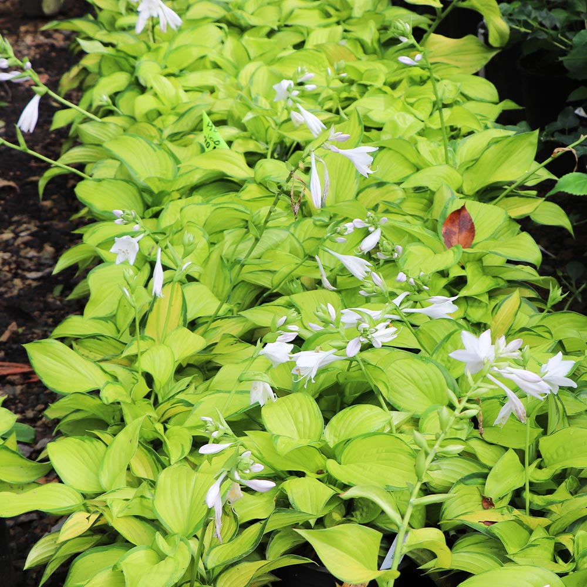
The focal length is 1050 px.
**Question:** Based on this photo, what's the distance between the green stem near 420,482 and the dry brown leaf near 458,229 in centimetres? Digits only.
**Answer:** 65.0

**Question:** Based on this photo, what's the distance between the flower cluster near 511,371 and the chartreuse hosta leaf near 374,462 in centimetres? Digits only.
**Answer:** 24.4

**Question:** What's the overall length of the flower cluster near 511,371 in centimetres? Digits only.
**Answer:** 14.0

**Question:** Could a parallel gripper set to 3.4cm close around the dry brown leaf near 458,229? (yes/no)
**Answer:** No

**Question:** How long is the wilted white flower near 216,503, as best you can tell in centimetres? Digits only.
**Answer:** 7.0

**Question:** Need the closer of the dry brown leaf near 458,229 and the chartreuse hosta leaf near 374,462 to the camera.
**Answer:** chartreuse hosta leaf

